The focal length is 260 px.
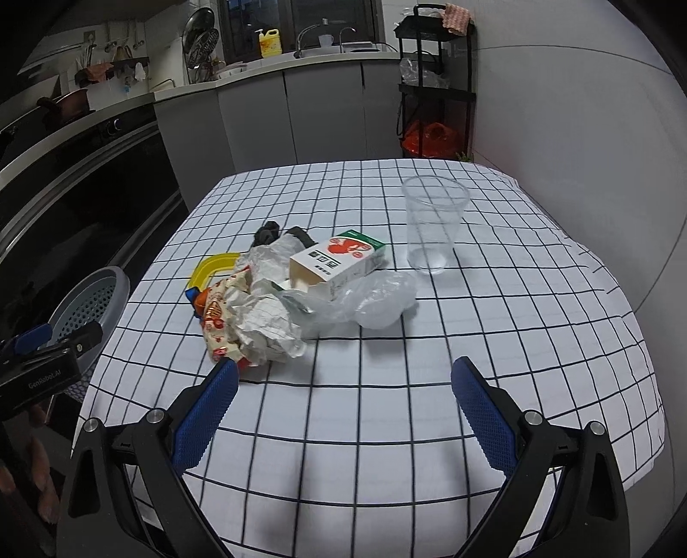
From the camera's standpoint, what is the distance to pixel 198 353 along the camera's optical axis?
9.29 inches

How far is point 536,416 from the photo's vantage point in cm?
6.1

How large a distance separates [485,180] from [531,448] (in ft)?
1.88

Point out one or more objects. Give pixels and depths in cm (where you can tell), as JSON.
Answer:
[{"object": "checked tablecloth", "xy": [387, 408], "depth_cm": 18.7}, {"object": "small carton", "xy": [339, 262], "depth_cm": 25.4}, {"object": "black shelf rack", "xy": [434, 86], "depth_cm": 67.9}, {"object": "clear plastic bag", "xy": [378, 301]}, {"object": "clear plastic cup", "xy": [434, 228]}]

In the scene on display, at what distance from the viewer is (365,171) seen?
20.63 inches

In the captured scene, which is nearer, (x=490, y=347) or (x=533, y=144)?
(x=490, y=347)

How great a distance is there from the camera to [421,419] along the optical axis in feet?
0.58

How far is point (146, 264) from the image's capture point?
0.66 meters

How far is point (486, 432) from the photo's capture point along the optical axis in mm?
71

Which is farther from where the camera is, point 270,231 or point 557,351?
point 270,231

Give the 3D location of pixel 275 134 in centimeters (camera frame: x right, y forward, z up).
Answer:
(-34.8, 111.7, 79.4)

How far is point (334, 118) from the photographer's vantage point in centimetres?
105.7

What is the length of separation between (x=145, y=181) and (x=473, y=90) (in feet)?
3.75

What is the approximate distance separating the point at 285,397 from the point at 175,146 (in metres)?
1.02

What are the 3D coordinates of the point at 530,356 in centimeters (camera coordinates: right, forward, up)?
(17.5, 19.8, -6.0)

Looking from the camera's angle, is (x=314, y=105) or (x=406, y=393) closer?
(x=406, y=393)

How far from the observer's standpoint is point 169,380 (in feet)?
0.70

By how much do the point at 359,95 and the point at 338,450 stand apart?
4.270ft
